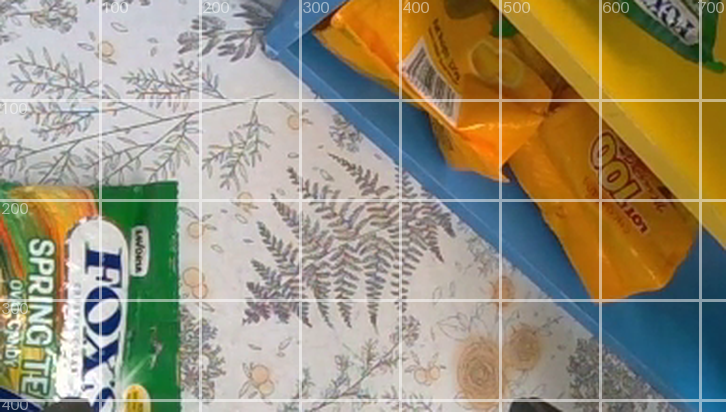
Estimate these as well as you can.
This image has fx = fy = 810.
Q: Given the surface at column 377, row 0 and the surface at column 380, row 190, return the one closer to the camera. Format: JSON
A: {"value": "surface at column 377, row 0"}
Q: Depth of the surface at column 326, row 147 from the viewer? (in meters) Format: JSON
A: {"value_m": 0.459}
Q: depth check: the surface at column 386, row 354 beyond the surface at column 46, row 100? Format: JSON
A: {"value": true}
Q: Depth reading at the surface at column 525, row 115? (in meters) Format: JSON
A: {"value_m": 0.447}
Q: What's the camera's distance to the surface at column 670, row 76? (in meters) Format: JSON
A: {"value_m": 0.410}
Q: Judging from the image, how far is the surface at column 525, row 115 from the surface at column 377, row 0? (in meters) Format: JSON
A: {"value_m": 0.105}
